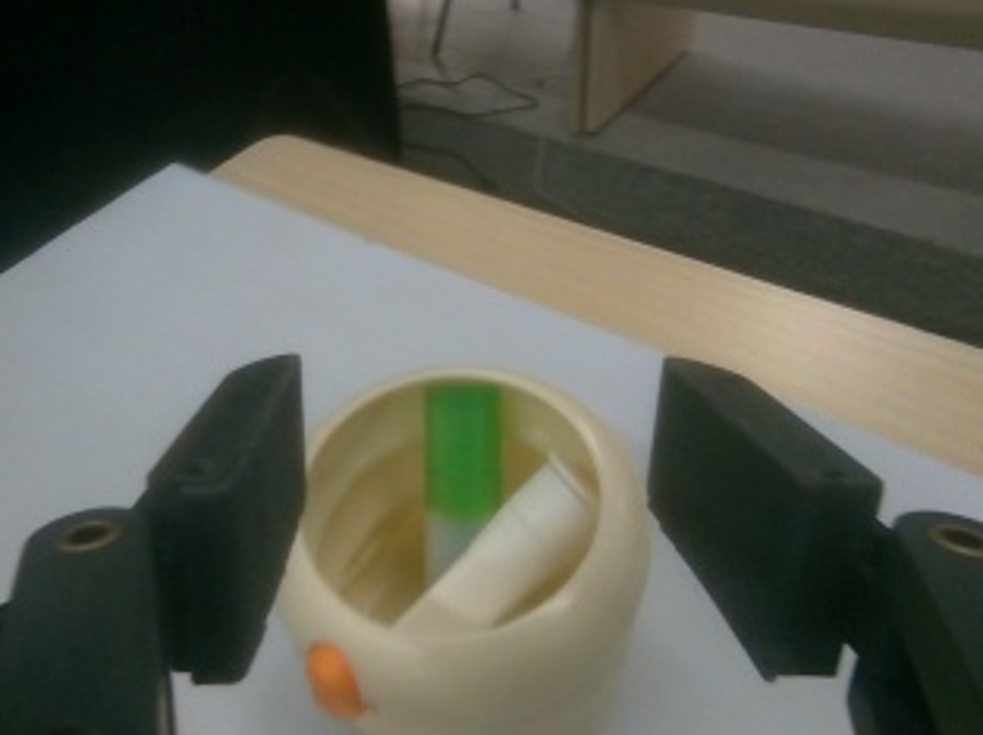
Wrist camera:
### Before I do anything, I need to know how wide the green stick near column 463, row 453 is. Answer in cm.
Approx. 2.2cm

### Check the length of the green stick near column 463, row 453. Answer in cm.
Approx. 4.9cm

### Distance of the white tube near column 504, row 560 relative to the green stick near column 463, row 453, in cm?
Approx. 3.4cm

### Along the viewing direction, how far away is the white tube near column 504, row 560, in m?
Approx. 0.184m

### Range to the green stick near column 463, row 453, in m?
Approx. 0.203m

